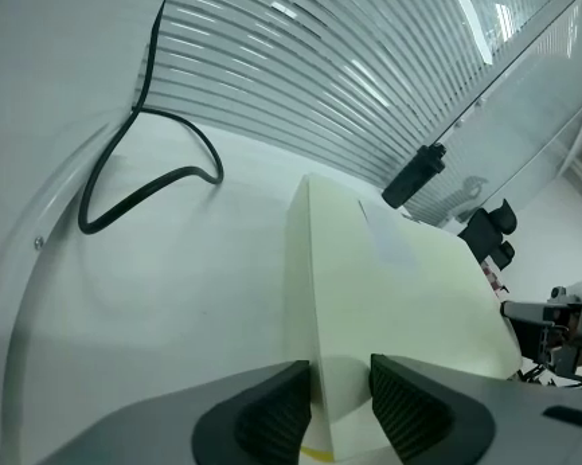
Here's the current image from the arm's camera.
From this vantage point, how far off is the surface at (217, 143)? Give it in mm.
308 mm

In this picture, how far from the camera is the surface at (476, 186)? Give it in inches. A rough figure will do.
33 in

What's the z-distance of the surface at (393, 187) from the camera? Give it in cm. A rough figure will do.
53 cm

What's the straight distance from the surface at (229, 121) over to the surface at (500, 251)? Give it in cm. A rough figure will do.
370 cm

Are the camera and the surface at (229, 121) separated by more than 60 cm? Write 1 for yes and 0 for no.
0

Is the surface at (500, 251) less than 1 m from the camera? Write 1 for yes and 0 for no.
0

